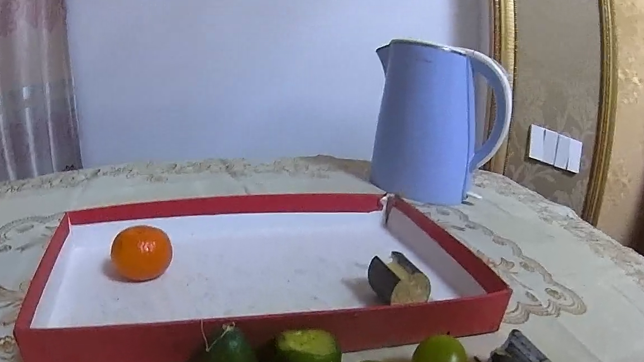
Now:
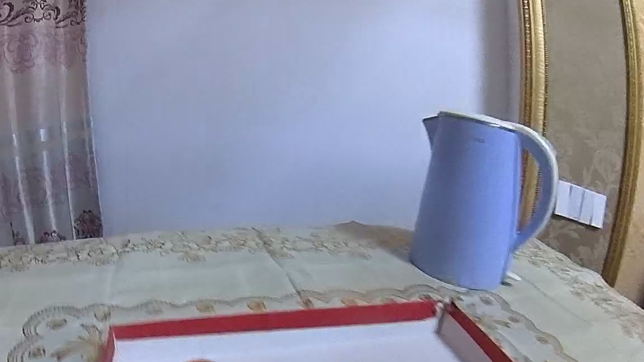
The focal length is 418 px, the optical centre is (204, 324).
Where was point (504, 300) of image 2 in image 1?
[463, 213]
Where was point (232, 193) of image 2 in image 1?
[209, 142]
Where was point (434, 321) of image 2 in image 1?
[381, 214]
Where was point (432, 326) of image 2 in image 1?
[378, 218]
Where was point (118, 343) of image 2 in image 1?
[72, 226]
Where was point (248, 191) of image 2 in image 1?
[225, 139]
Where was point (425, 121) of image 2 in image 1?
[378, 51]
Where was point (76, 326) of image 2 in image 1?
[41, 228]
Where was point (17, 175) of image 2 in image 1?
[0, 131]
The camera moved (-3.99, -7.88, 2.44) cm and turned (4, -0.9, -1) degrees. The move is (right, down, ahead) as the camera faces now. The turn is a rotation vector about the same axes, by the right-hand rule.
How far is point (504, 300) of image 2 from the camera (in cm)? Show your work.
Same point in image 1: (463, 213)
Lens distortion: too large to triangulate
Depth ≈ 44.9 cm
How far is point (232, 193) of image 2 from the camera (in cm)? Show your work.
Same point in image 1: (209, 142)
Lens distortion: too large to triangulate
Depth ≈ 118.1 cm
